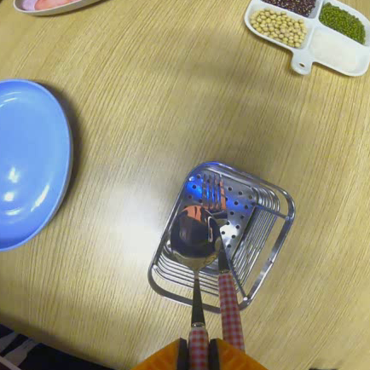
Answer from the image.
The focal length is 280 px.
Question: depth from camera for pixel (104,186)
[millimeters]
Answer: approx. 272 millimeters

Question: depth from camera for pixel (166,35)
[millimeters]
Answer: approx. 274 millimeters

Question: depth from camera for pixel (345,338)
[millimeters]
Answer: approx. 253 millimeters

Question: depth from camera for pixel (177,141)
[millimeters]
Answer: approx. 271 millimeters

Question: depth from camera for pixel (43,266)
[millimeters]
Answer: approx. 273 millimeters

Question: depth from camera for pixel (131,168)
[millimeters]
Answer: approx. 272 millimeters

